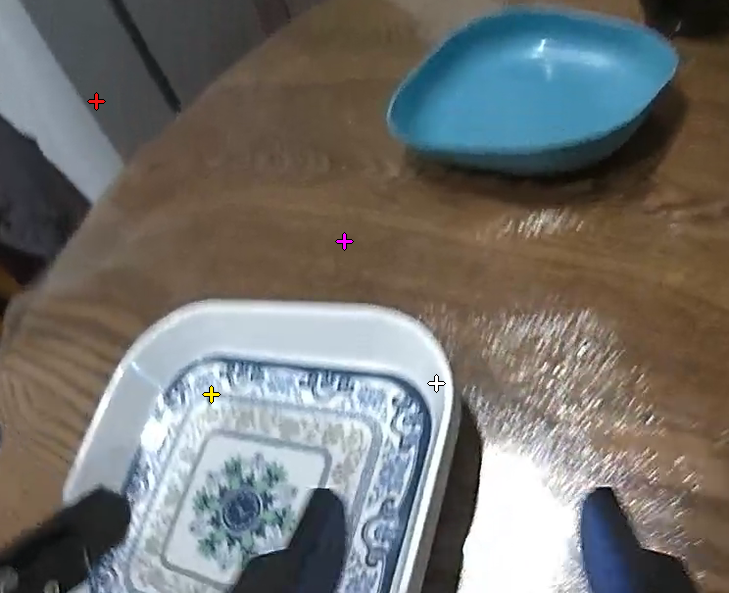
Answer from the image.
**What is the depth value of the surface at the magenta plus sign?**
The surface at the magenta plus sign sits about 11.2 inches away.

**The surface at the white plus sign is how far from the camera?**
That's 7.4 inches.

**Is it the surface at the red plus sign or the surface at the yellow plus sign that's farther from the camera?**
The surface at the red plus sign, it's more distant.

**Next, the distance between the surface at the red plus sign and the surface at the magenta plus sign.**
About 66.2 inches, straight-line.

